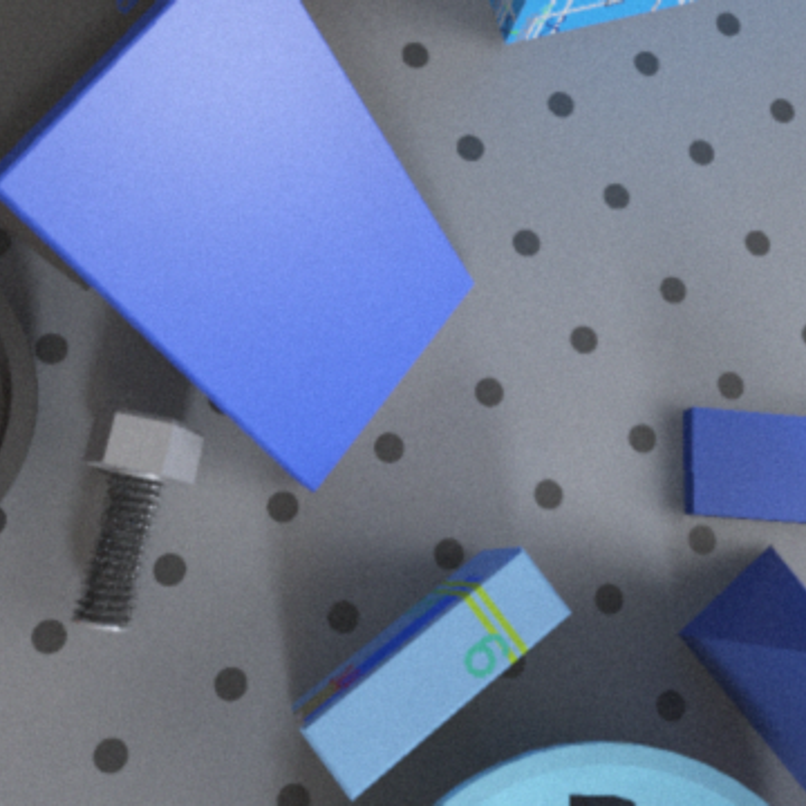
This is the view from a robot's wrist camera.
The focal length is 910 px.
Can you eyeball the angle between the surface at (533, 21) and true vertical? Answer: 0 deg
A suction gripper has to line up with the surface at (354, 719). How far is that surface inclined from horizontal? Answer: 0 deg
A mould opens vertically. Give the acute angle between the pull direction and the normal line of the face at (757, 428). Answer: 0 deg
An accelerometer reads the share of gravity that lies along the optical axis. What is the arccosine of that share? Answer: 15 deg
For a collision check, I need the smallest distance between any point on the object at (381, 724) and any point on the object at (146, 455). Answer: 0.034m
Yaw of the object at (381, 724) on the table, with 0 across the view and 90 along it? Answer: 38 deg
